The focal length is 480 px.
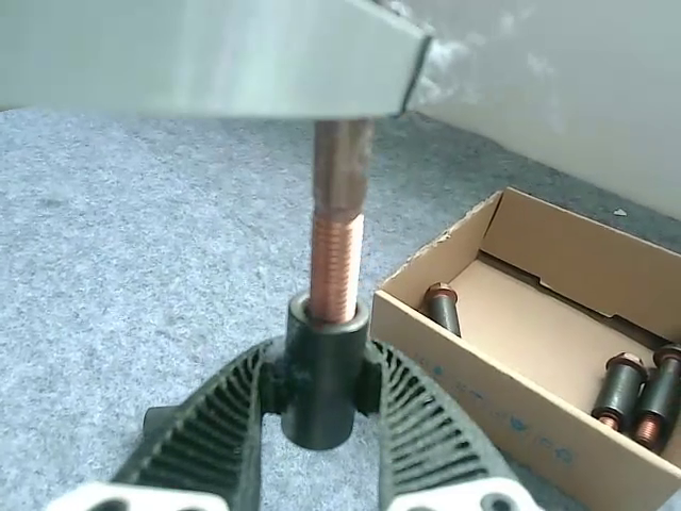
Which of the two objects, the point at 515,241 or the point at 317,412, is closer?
the point at 317,412

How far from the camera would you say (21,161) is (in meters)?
0.45

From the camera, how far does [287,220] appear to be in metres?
0.39

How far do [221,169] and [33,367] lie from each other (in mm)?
240

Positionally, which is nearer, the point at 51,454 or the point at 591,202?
the point at 51,454

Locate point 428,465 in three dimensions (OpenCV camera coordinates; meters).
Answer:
(0.013, 0.036, 0.082)

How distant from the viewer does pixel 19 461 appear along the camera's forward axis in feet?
0.73

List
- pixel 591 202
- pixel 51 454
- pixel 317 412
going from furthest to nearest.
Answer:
pixel 591 202 → pixel 51 454 → pixel 317 412

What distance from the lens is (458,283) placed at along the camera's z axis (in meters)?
0.34

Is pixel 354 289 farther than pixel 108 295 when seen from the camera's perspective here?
No

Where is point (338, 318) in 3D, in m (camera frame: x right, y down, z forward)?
(-0.003, 0.013, 0.100)

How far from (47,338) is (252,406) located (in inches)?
9.64

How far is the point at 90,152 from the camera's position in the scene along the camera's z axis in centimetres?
46.5

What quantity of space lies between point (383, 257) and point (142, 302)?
0.17 metres

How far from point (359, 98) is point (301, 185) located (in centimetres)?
37.8

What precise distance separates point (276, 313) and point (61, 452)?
0.13 meters

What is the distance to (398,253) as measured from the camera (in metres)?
0.36

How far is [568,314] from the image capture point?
1.036 feet

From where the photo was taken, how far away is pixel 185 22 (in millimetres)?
45

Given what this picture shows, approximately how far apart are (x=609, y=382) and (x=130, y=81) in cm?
27.8

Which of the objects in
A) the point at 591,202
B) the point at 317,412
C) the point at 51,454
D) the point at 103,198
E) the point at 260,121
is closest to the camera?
the point at 317,412

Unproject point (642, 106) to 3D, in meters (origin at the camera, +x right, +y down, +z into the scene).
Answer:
(0.247, -0.127, 0.412)

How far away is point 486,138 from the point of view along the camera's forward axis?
1.735 ft
